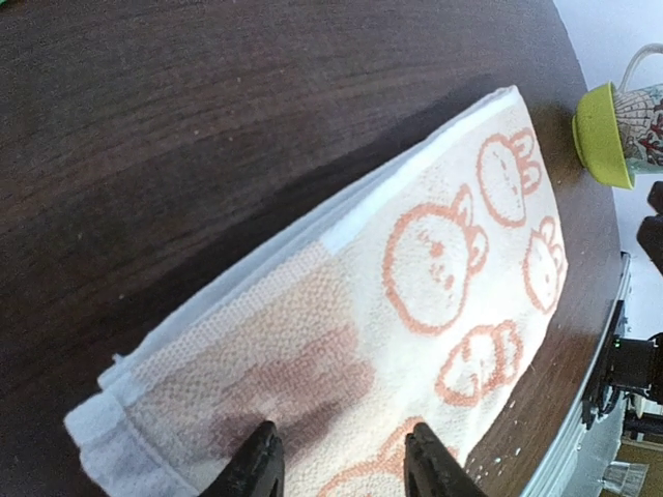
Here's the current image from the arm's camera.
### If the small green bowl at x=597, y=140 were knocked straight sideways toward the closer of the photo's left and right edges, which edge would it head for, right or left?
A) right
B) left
A) right

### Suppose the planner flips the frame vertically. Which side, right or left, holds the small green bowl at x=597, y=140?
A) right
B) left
A) right

